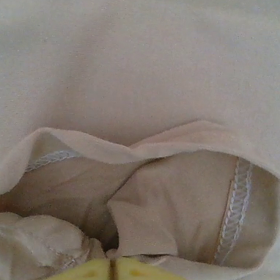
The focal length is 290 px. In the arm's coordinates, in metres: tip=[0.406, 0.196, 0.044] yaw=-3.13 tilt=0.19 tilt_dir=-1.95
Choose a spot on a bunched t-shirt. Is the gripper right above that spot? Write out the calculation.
Bunched t-shirt: at (154, 195)
Going straight down, the gripper lands at: (110, 245)
Offset right in the picture: about 0.016 m
Offset up in the picture: about 0.019 m
Picture right, in the arm's axes = (cos(yaw), sin(yaw)) = (cos(-3.13), sin(-3.13)) = (-1.000, -0.012)
Picture up, in the arm's axes = (-sin(yaw), cos(yaw)) = (0.012, -1.000)
Move = offset right * picture right + offset up * picture up = 0.016 * (-1.000, -0.012) + 0.019 * (0.012, -1.000) = (-0.016, -0.019) m
Goal = tip + move = (0.406, 0.196) + (-0.016, -0.019) = (0.390, 0.177) m
Distance to move = sqrt((-0.016)^2 + (-0.019)^2) = 0.025 m
Lined up (within 0.02 m)? 0.025 >= 0.02, so no
